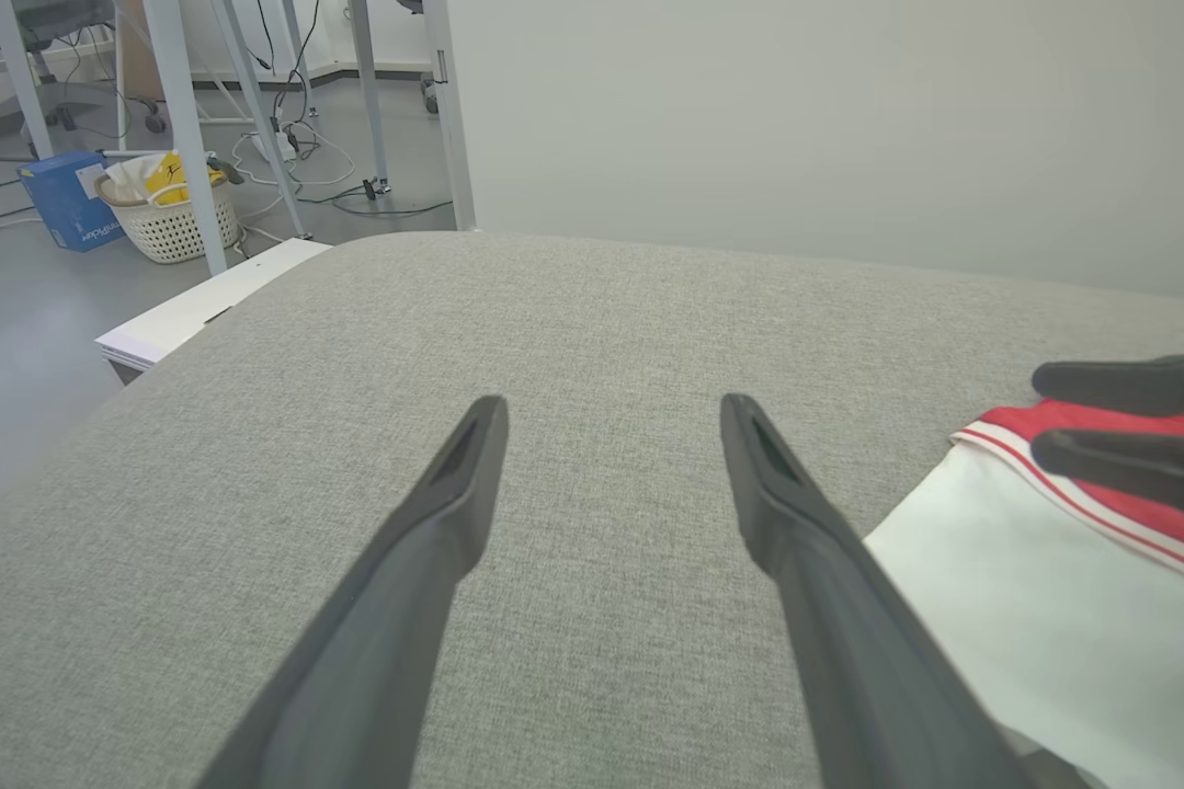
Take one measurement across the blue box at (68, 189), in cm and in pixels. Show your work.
Physical span ≈ 21.3 cm
Opposite edges: (58, 156), (86, 250)
Apparent span = sqrt((86 - 58)^2 + (250 - 156)^2) = 98 px
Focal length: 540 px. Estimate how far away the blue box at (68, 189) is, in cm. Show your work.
Depth = focal length * physical span / apparent span = 540 * 21.3 / 98 = 117.4 cm
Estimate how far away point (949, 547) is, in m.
0.19
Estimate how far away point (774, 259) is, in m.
0.40
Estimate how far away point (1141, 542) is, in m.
0.19
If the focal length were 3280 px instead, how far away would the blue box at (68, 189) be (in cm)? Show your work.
Depth = focal length * physical span / apparent span = 3280 * 21.3 / 98 = 712.9 cm
